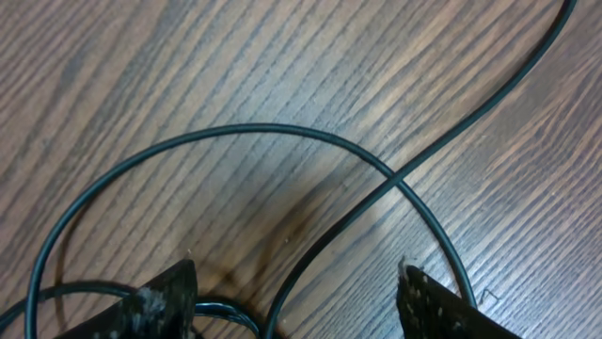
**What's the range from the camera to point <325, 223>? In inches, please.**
Point <325, 223> sits about 5.7in away.

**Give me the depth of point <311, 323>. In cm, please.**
Close to 14.5cm.

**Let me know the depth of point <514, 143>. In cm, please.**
Point <514, 143> sits about 14.4cm away.

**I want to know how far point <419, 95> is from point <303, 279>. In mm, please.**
Roughly 104mm in a straight line.

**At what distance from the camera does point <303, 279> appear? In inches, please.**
About 5.7in.

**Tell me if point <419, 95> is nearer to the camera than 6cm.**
nope

